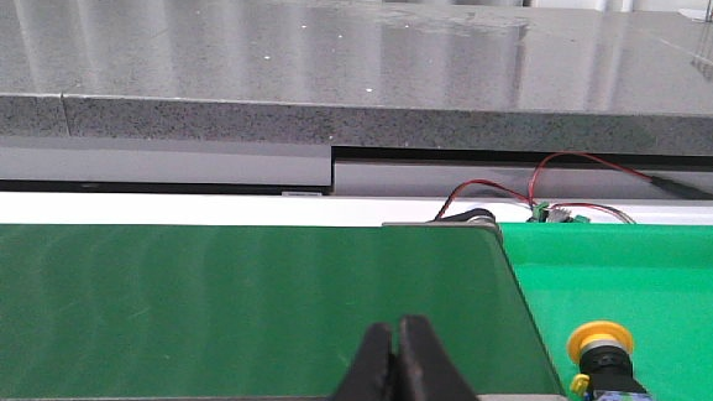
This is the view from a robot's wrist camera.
- Say whether the green tray at <704, 316> is less than 9.9 inches from the pincer tips. True or false?
= False.
